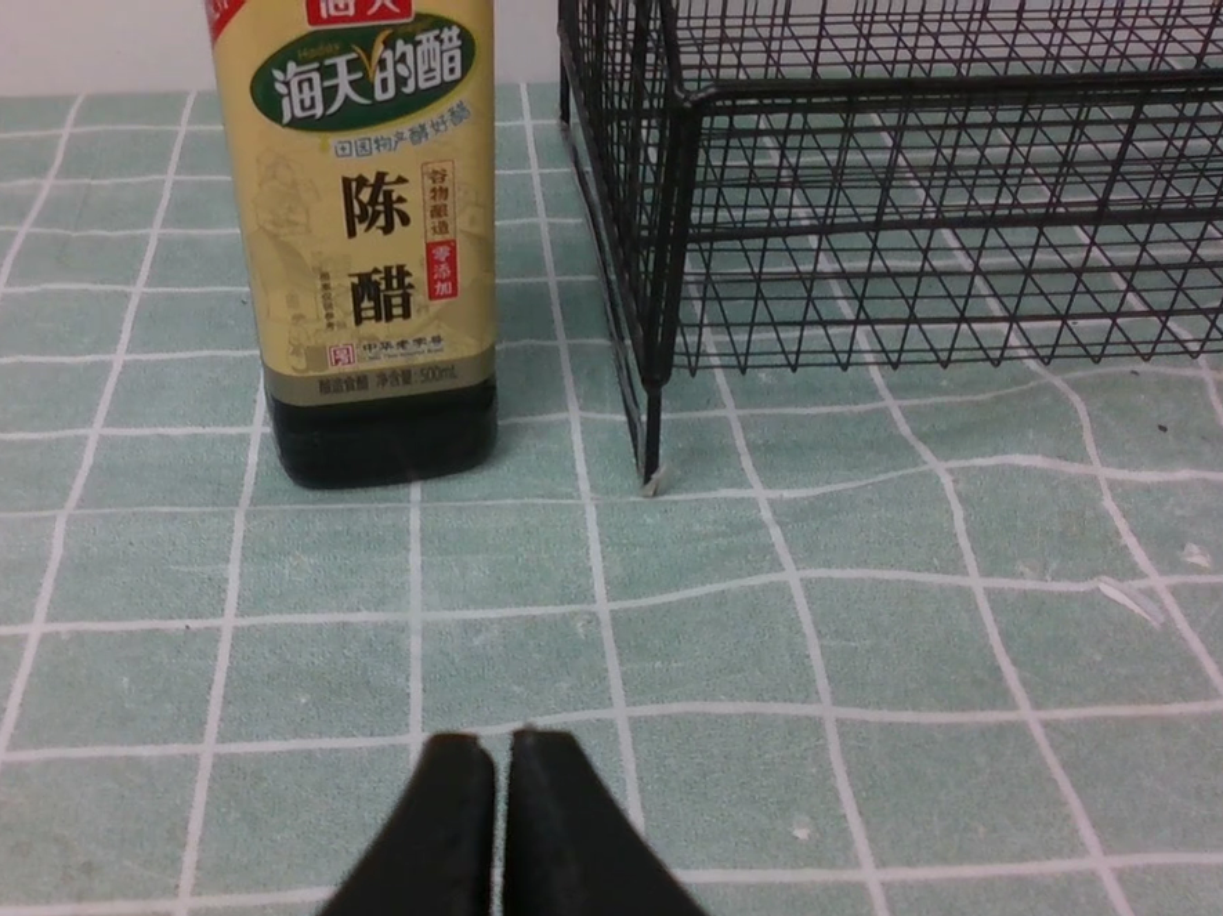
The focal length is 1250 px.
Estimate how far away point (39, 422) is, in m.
0.372
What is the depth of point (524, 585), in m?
0.331
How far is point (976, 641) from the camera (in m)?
0.316
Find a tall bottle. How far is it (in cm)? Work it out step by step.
Pixel: (373, 249)
Edge pixels: (244, 244), (493, 241)
Span in pixels = sqrt((493 - 244)^2 + (244 - 241)^2) = 249 px
True span: about 6.4 cm
Distance = focal length * true span / span in pixels = 1250 * 6.4 / 249 = 32.1 cm
